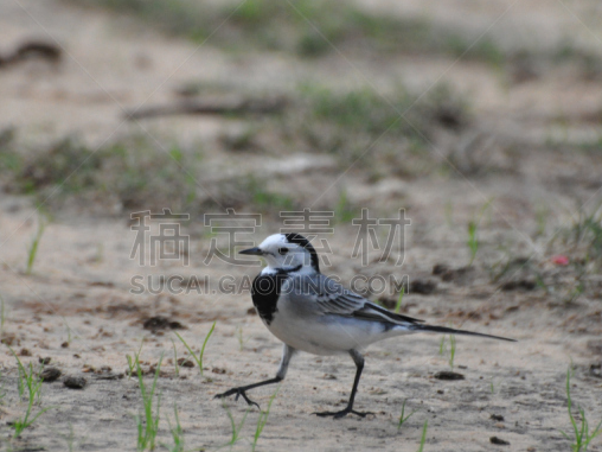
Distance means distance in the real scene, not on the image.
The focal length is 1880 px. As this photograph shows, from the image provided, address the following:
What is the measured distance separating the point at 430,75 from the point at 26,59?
162 inches

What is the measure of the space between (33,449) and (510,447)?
1.95 m

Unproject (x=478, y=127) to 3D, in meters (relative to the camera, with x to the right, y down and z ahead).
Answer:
(1.56, -0.87, 16.61)

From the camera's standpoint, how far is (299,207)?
13.3m

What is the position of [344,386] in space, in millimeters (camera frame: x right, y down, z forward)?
(208, 769, 9025)

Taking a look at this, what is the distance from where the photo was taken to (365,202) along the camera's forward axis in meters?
13.6

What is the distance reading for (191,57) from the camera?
19.4m

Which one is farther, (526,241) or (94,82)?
(94,82)

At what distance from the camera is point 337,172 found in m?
14.6

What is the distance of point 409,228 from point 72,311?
3.43 meters

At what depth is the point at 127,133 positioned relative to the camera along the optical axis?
15280mm

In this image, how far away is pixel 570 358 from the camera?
959 cm

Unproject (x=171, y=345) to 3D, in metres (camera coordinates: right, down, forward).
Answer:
(-0.65, 0.60, 9.41)

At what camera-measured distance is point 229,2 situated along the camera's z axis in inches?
850

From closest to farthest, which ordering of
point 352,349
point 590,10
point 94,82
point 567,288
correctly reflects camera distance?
point 352,349, point 567,288, point 94,82, point 590,10

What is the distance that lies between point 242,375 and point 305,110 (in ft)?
24.4

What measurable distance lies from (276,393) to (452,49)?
12189 millimetres

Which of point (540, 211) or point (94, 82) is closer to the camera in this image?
point (540, 211)

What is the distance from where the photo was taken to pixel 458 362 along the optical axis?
9.49 metres

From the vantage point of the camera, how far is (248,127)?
50.9 ft

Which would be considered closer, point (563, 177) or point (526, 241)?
point (526, 241)

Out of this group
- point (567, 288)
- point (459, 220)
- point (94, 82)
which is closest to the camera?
point (567, 288)

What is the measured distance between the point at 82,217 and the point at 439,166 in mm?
3332
